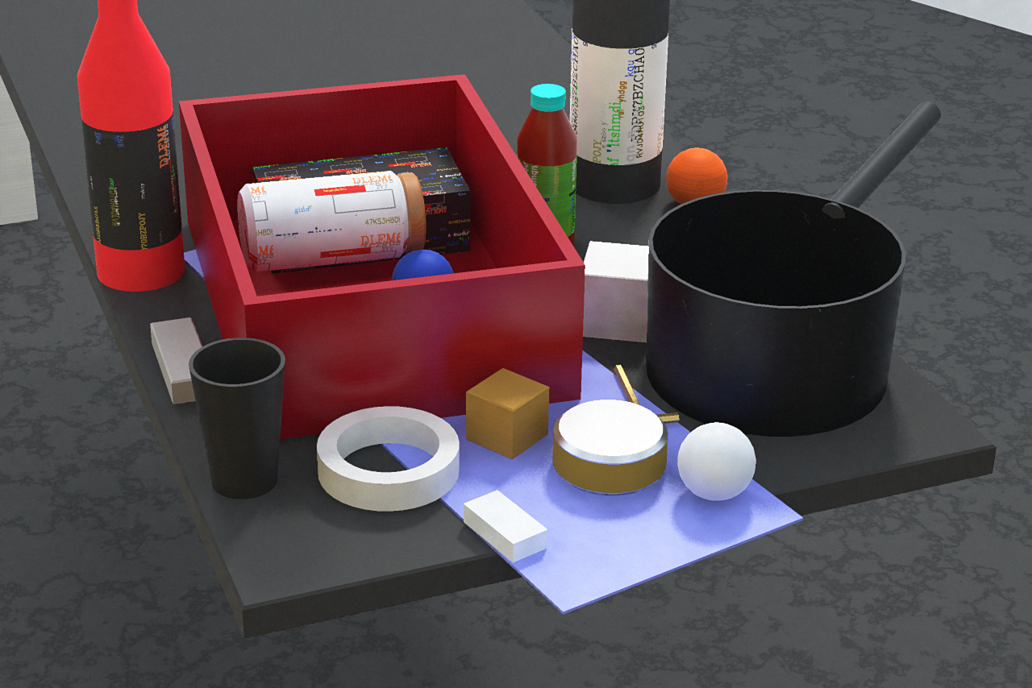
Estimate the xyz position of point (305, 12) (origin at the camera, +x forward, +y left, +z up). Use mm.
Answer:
(2365, 237, 375)

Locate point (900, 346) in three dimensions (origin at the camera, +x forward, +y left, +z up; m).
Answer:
(3.084, -0.567, -0.004)

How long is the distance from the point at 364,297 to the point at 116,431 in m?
1.387

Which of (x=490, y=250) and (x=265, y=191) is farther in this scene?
(x=490, y=250)

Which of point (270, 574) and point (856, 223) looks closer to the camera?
point (270, 574)

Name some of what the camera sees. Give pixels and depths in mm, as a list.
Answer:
- cup [239, 413]: 1481 mm

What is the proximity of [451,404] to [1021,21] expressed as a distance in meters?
2.836

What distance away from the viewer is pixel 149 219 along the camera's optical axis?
176.6 cm

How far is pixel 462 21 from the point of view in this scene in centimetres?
234.7

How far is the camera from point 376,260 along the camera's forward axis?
183.7 centimetres

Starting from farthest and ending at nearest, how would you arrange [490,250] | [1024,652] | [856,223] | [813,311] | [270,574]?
[1024,652] > [490,250] > [856,223] > [813,311] > [270,574]

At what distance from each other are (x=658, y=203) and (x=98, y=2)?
0.558 metres

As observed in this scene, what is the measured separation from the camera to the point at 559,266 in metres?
1.586

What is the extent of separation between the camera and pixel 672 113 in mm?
3806

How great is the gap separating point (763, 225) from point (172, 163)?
49.9cm

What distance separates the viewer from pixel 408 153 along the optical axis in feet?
6.183

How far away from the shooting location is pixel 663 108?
1938mm

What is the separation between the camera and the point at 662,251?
66.42 inches
